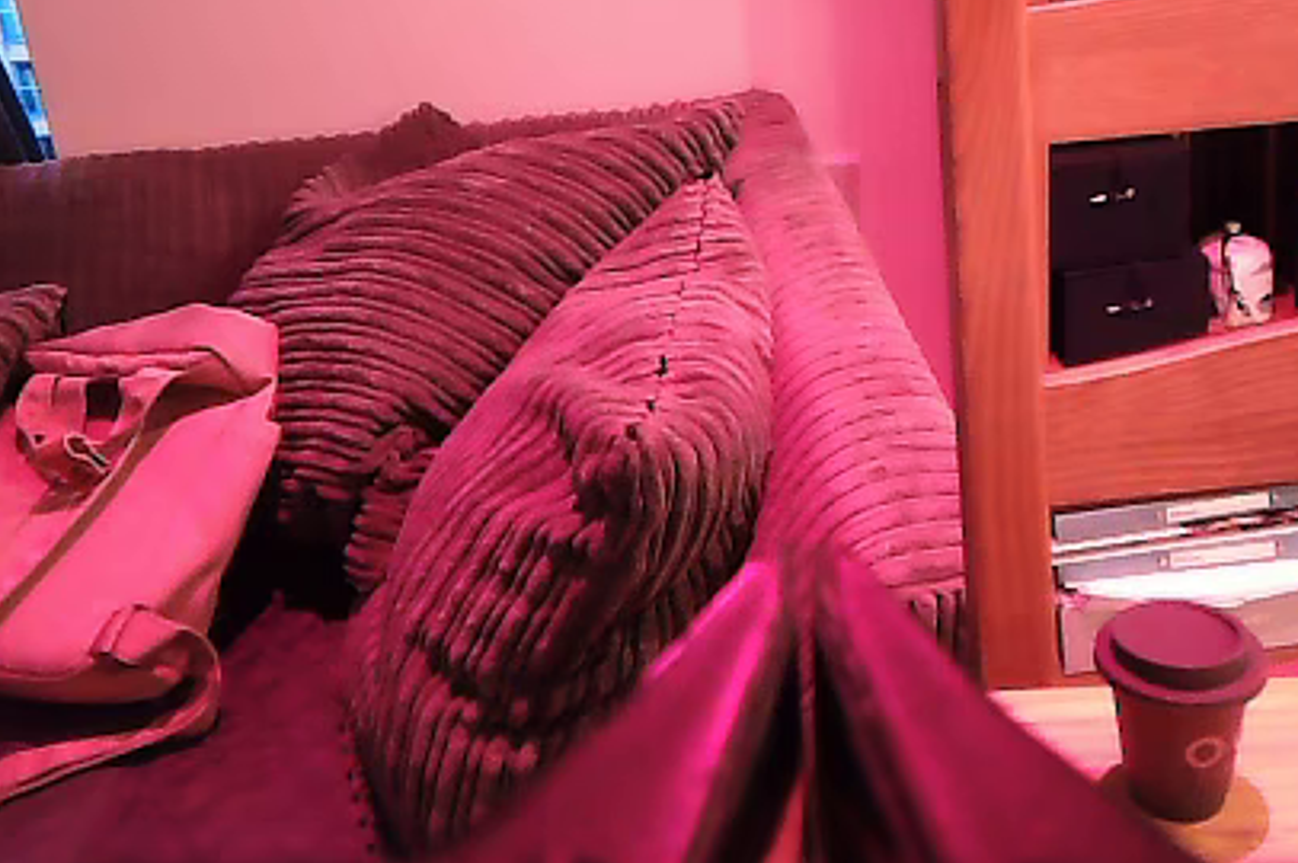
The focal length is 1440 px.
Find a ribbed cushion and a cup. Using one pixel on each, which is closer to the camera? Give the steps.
Ribbed cushion: pixel (580, 519), depth ≈ 71.7 cm
Cup: pixel (1184, 669), depth ≈ 30.8 cm
Depths: 30.8 < 71.7
Answer: cup
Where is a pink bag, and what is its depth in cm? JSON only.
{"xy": [52, 576], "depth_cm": 90.5}
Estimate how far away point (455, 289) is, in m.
1.049
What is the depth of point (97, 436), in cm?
99.4
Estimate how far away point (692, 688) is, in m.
0.098
